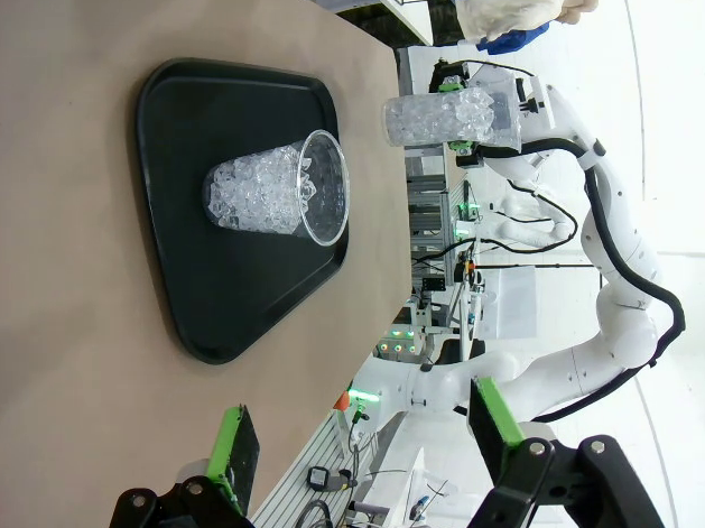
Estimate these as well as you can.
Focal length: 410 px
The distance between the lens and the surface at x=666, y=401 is 243.1 cm.
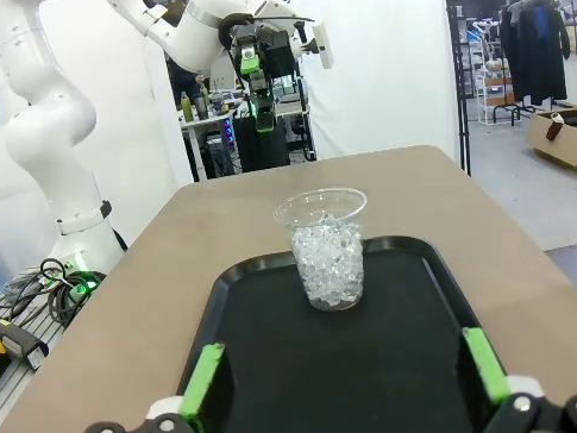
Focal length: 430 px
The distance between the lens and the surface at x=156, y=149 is 192.4 cm.
